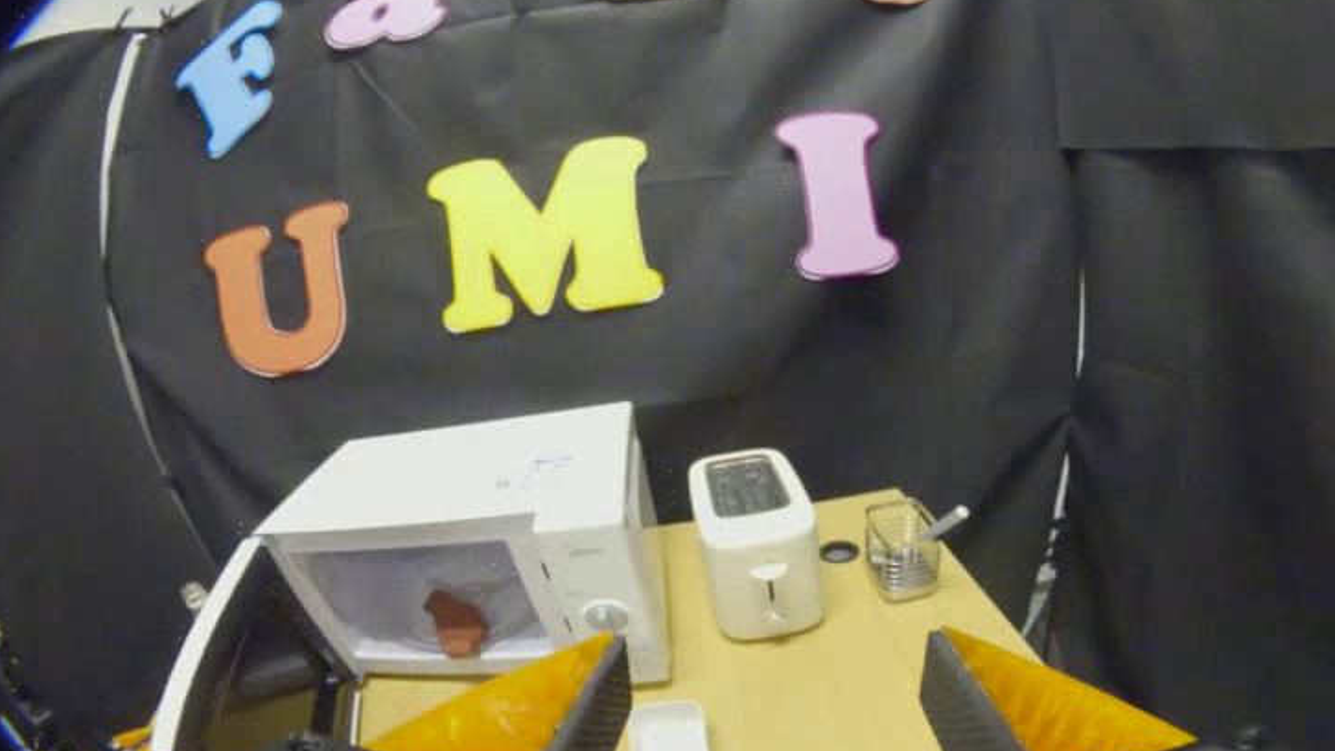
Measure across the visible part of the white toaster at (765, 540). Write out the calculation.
Actual span ≈ 12.0 cm
Edges: (704, 553), (815, 531)
Apparent span = sqrt((815 - 704)^2 + (553 - 531)^2) = 113 px
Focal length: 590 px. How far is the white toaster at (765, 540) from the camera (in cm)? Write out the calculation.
Depth = focal length * actual span / apparent span = 590 * 12.0 / 113 = 62.7 cm
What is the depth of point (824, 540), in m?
0.864
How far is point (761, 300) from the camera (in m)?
0.921
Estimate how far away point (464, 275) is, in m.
0.844
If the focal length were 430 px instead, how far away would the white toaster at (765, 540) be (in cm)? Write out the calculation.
Depth = focal length * actual span / apparent span = 430 * 12.0 / 113 = 45.7 cm
